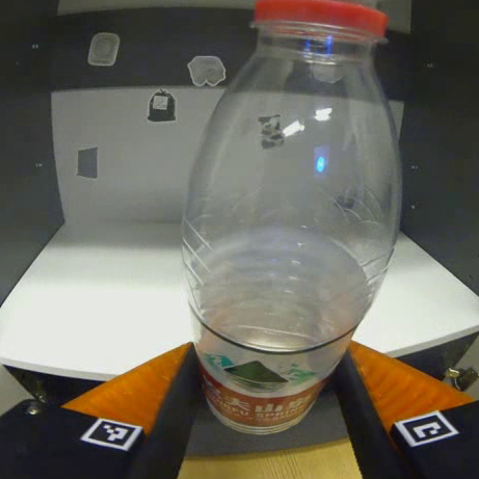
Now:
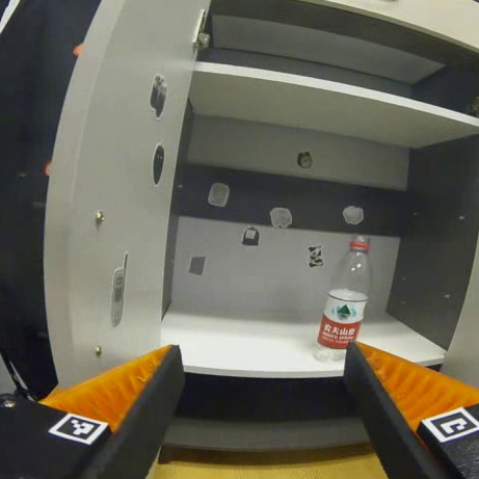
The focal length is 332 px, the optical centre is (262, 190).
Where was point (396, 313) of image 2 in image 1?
[407, 228]
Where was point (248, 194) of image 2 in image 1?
[151, 43]
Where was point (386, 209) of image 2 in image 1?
[379, 55]
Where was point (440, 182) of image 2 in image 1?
[470, 25]
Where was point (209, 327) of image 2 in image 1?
[98, 266]
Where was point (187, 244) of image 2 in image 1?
[68, 132]
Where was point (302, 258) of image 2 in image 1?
[250, 134]
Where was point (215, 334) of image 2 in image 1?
[103, 279]
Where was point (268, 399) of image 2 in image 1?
hidden
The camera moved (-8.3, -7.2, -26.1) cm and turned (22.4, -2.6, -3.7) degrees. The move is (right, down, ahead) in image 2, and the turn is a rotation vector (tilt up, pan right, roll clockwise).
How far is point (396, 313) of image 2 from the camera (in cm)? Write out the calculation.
Same point in image 1: (407, 228)
Lens distortion: too large to triangulate
Estimated depth ≈ 65.9 cm
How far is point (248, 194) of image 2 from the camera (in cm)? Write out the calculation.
Same point in image 1: (151, 43)
Lens distortion: too large to triangulate
Estimated depth ≈ 67.8 cm
